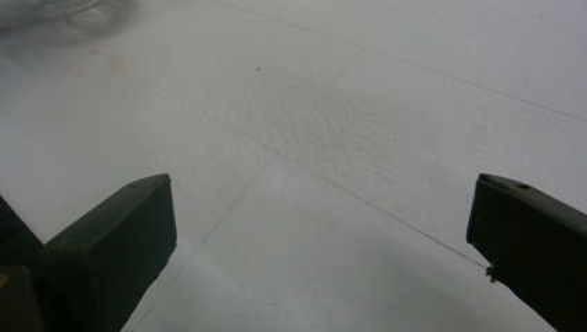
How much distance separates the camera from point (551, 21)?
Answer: Its depth is about 7.4 in.
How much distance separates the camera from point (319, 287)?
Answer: Its depth is about 5.2 in.
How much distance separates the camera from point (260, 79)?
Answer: Its depth is about 7.8 in.
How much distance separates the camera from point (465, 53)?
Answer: Its depth is about 7.3 in.
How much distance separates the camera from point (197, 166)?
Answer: Its depth is about 6.7 in.
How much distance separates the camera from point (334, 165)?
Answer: Its depth is about 6.3 in.
